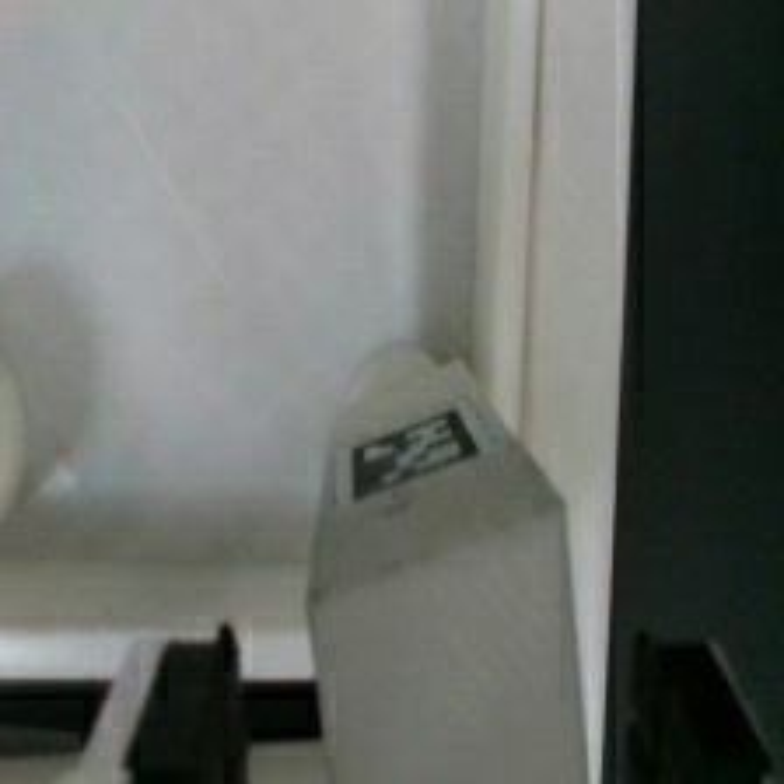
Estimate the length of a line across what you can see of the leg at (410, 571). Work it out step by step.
Actual size ~ 3.1 cm
Edges: (308, 580), (567, 558)
Size in pixels = sqrt((567 - 308)**2 + (580 - 558)**2) = 260 px
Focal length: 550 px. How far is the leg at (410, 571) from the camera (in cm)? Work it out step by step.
Distance = focal length * actual size / size in pixels = 550 * 3.1 / 260 = 6.6 cm
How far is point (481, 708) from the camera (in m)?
0.067
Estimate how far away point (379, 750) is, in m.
0.066
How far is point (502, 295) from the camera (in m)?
0.121
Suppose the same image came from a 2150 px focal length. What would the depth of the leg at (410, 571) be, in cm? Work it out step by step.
Distance = focal length * actual size / size in pixels = 2150 * 3.1 / 260 = 25.6 cm
